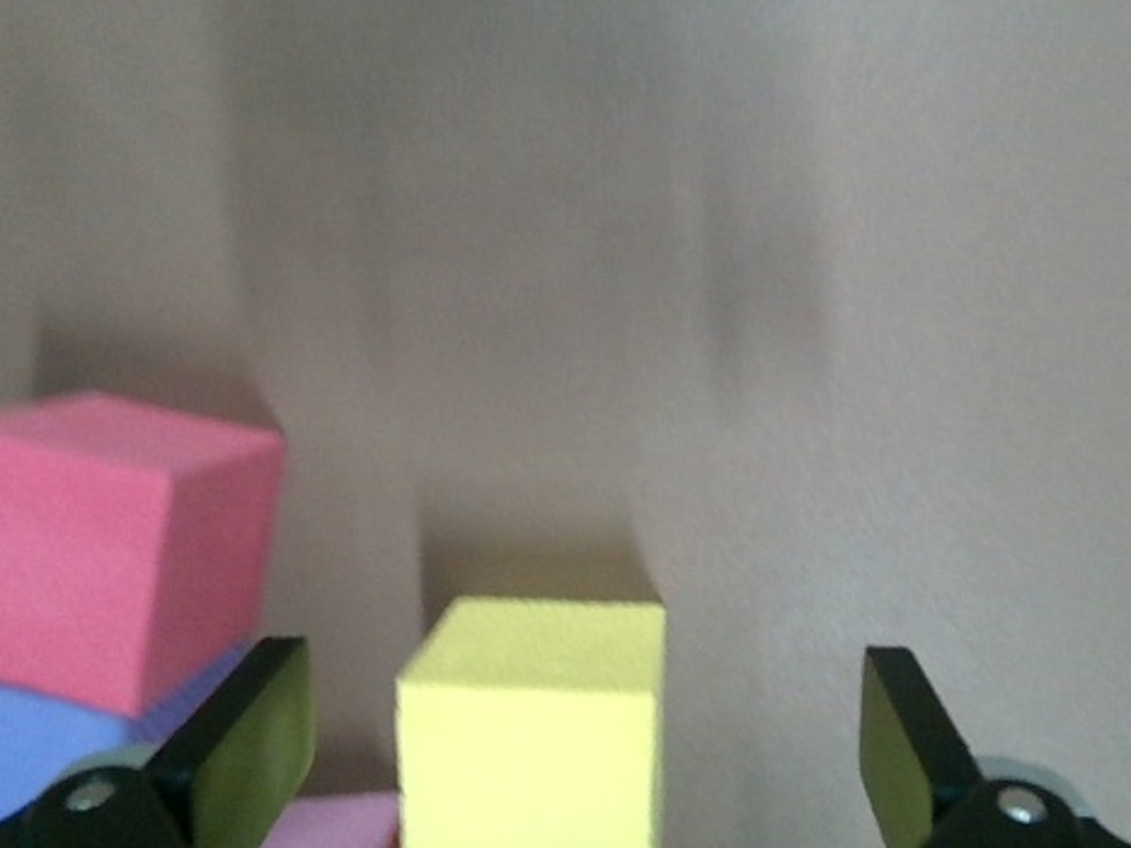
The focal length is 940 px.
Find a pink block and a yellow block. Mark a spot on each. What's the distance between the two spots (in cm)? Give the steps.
Pink block: pixel (93, 536), depth: about 20.2 cm
Yellow block: pixel (529, 698), depth: about 19.9 cm
Offset across the image: about 10.1 cm
Depth offset = 20.2 - 19.9 = 0.3 cm
Straight-line distance = sqrt(offset across the image^2 + depth offset^2) = sqrt(10.1^2 + 0.3^2) = 10.1 cm
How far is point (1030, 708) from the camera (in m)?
0.27
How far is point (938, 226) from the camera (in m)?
0.26
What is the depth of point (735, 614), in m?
0.27
